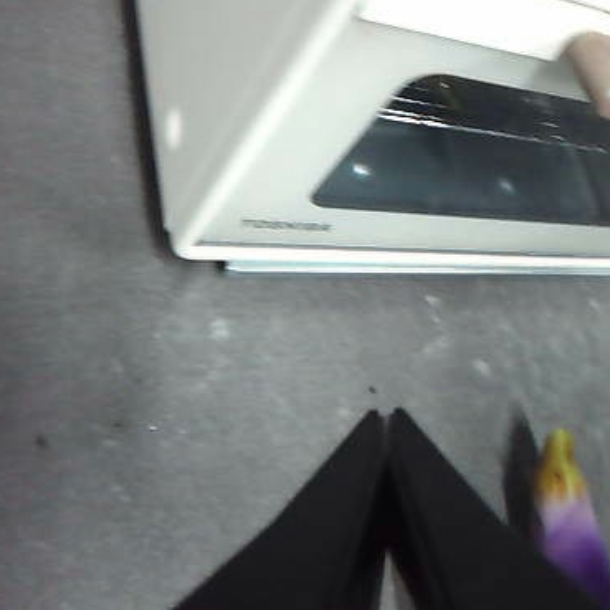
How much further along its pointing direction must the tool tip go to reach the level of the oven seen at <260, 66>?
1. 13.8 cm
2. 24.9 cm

1. 13.8 cm

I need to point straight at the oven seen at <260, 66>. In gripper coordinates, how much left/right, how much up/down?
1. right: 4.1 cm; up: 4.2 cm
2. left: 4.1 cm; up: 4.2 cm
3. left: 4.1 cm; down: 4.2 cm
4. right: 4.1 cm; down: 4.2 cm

2. left: 4.1 cm; up: 4.2 cm

